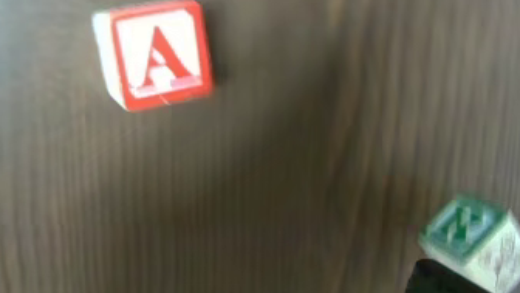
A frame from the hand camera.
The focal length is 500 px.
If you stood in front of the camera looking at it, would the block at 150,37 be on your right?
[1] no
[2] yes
2

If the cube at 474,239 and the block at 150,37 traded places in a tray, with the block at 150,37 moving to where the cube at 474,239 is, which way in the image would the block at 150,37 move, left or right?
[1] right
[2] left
1

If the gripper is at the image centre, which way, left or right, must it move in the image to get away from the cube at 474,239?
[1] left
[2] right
1

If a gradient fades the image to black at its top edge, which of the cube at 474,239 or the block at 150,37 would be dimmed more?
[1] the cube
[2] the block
2

